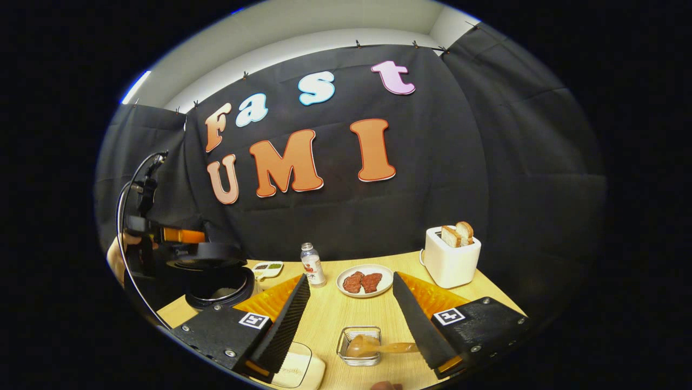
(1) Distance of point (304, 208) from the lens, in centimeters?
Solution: 78.2 centimeters.
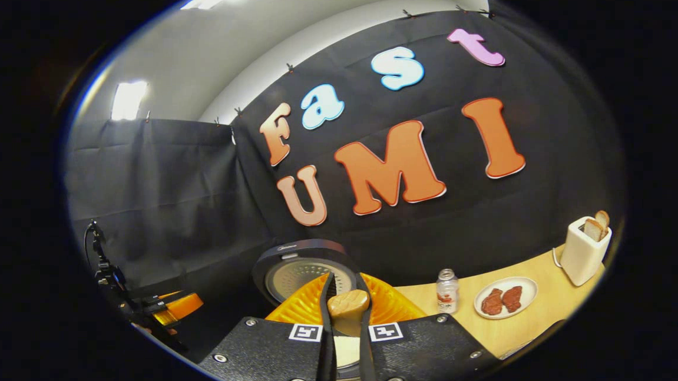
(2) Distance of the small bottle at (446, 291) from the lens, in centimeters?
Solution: 35.4 centimeters.
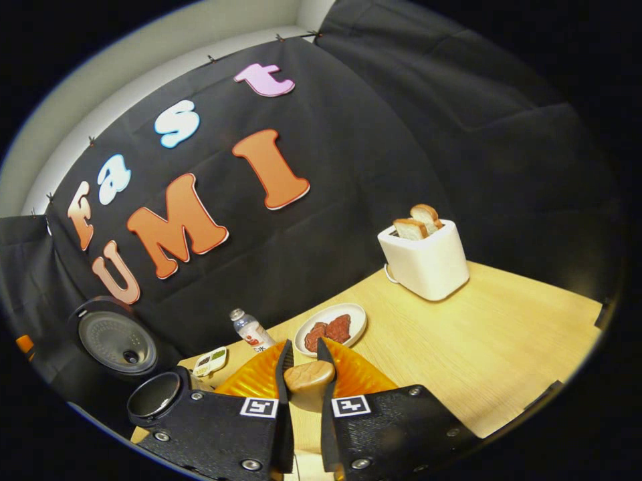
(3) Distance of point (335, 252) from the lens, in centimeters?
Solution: 72.9 centimeters.
